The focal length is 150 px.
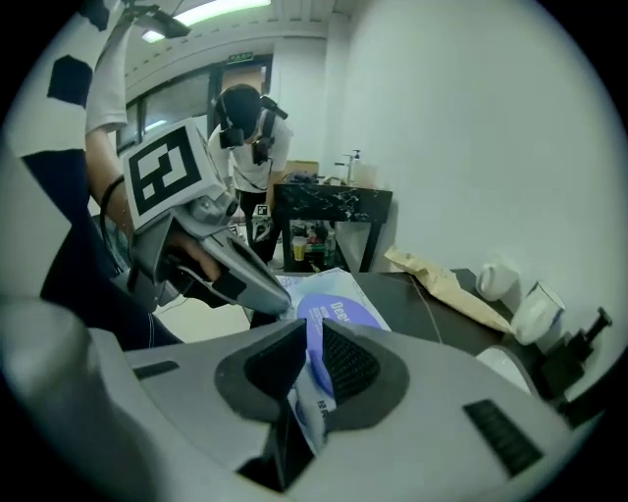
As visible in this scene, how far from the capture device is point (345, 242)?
45.30 inches

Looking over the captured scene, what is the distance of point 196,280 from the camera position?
111 millimetres

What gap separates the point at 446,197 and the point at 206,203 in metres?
0.53

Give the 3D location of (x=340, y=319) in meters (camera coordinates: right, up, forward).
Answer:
(0.027, -0.070, 0.137)

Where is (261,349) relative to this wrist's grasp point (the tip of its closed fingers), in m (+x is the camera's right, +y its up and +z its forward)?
(-0.017, 0.007, -0.049)

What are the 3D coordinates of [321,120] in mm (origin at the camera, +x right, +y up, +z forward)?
(78, 1380, 1295)

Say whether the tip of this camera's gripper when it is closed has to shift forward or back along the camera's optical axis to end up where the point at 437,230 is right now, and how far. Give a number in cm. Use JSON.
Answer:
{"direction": "forward", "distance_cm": 27.0}

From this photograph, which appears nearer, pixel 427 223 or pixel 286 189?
pixel 427 223

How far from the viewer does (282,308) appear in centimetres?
14.2

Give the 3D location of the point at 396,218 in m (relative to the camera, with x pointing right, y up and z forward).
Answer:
(0.355, 0.130, 0.581)

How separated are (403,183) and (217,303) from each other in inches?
26.73

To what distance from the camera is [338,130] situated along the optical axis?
124.5cm

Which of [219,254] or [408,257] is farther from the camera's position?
[408,257]

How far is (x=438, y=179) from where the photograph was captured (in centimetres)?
35.2

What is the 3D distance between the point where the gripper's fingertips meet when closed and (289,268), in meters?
0.67

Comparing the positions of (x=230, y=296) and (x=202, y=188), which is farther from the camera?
(x=230, y=296)

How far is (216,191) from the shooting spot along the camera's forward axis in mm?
108

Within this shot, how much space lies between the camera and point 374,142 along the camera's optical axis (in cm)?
69.5

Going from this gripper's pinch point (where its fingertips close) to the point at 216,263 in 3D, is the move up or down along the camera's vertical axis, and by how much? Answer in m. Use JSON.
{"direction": "up", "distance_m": 0.042}

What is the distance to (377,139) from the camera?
2.175 ft

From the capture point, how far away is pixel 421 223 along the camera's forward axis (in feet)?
1.46

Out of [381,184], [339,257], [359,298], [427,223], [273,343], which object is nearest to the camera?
[273,343]

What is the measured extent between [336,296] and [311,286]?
0.111 feet

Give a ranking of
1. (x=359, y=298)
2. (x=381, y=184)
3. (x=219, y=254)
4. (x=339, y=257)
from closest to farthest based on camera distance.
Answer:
(x=219, y=254), (x=359, y=298), (x=381, y=184), (x=339, y=257)

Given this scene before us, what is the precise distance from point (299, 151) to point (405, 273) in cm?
171.4

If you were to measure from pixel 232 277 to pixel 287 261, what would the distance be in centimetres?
63.4
